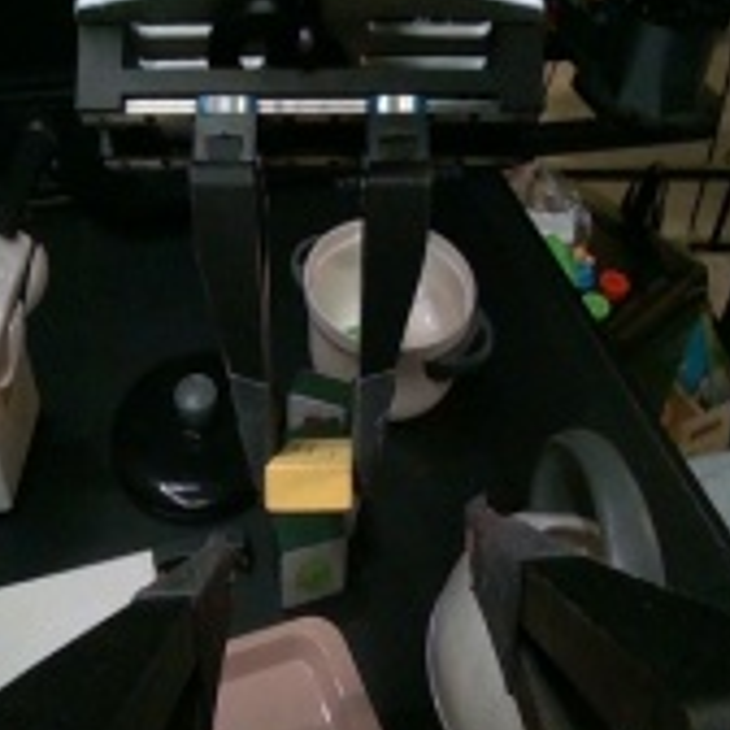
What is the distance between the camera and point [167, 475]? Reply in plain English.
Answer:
It's about 422 millimetres away.
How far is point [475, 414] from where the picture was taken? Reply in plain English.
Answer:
500 millimetres.
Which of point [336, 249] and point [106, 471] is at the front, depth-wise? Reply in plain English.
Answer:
Point [106, 471].
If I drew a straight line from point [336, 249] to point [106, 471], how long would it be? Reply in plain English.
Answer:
Close to 217 millimetres.
